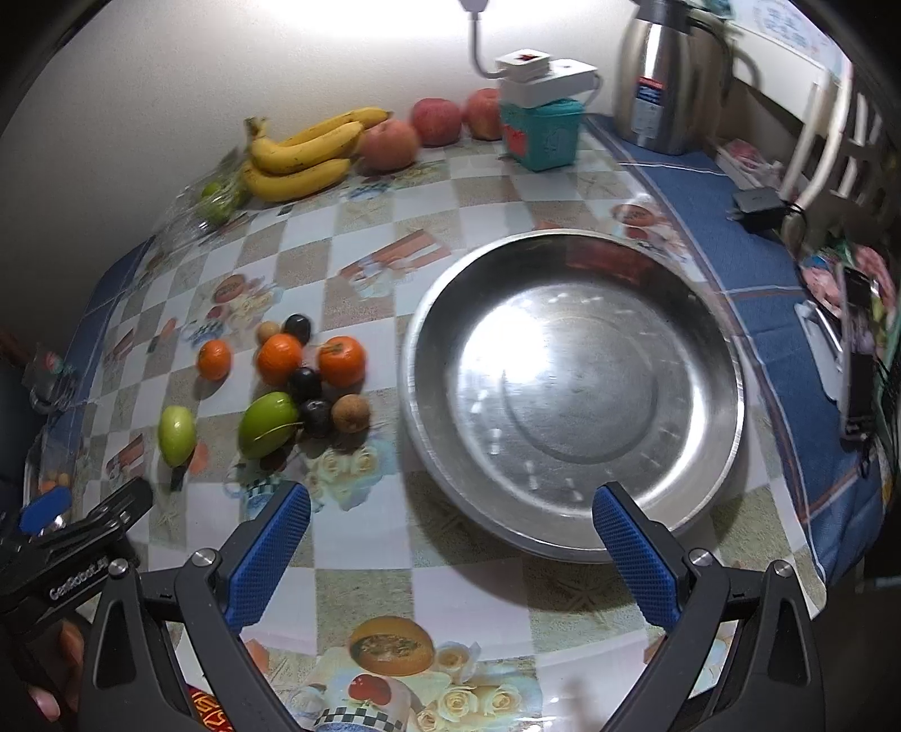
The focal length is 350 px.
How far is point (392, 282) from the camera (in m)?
0.284
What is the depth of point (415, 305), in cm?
27.0
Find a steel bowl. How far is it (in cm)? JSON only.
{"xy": [564, 364], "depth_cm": 23.2}
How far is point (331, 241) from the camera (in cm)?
32.1
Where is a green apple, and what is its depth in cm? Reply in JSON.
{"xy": [267, 425], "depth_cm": 21.0}
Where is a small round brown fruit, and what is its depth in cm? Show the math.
Pixel: (352, 410)
Edges: (331, 413), (370, 413)
Apparent span = 370 - 331 = 39 px
Real span ≈ 2.6 cm
Distance = focal length × real span / apparent span = 350 × 2.6 / 39 = 23.3 cm
